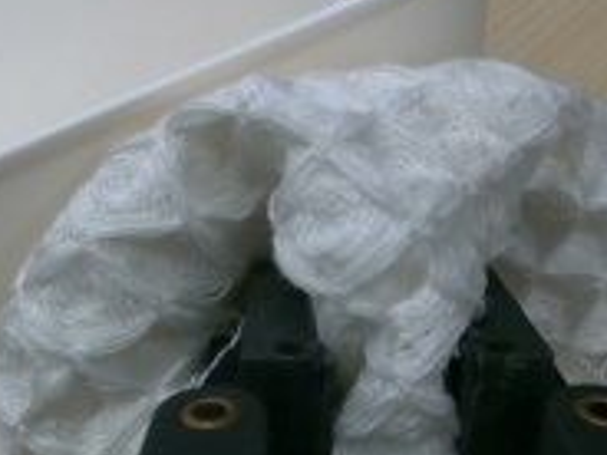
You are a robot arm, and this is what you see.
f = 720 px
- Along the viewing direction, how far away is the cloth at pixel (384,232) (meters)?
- Depth: 0.080m.
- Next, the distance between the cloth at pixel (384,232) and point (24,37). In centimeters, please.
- It's about 26.4cm.
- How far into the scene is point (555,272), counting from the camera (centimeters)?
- It's 9.9cm away.
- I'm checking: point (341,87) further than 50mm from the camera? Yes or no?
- Yes
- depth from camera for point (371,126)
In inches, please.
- Roughly 3.4in.
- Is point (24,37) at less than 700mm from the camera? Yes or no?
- Yes
